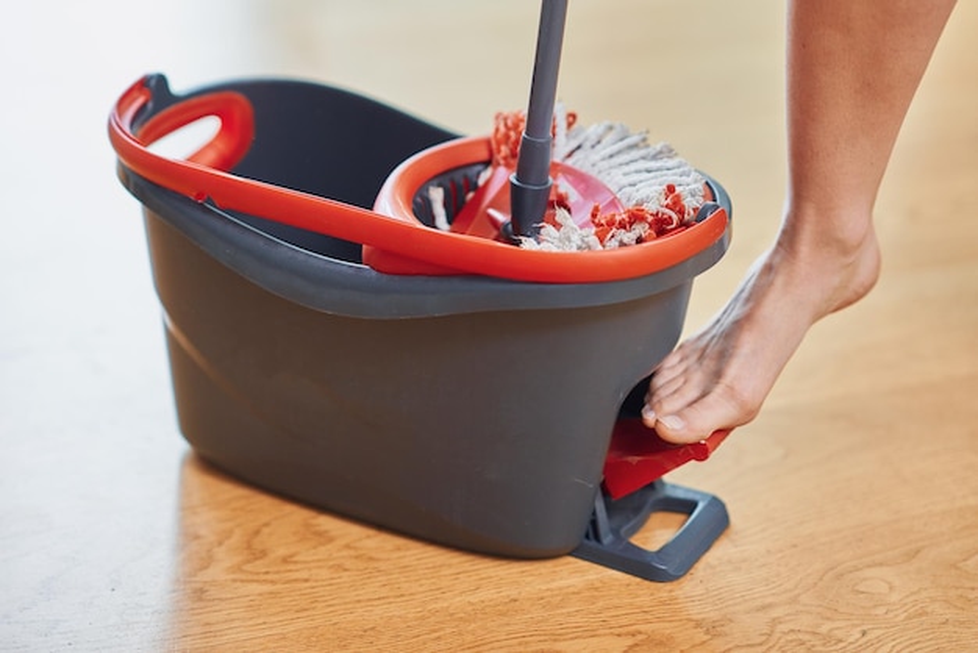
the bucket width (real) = 0.28m
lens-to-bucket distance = 1.38m
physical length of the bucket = 0.49m
